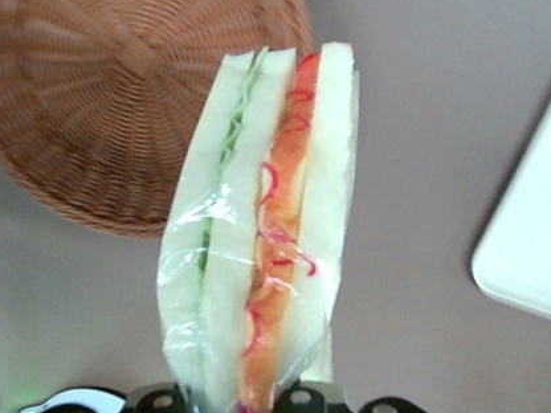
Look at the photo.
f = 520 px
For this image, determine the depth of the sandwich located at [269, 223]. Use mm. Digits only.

139

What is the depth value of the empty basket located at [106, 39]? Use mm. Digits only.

436

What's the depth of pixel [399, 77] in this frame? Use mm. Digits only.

424

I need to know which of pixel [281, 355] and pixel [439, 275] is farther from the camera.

pixel [439, 275]

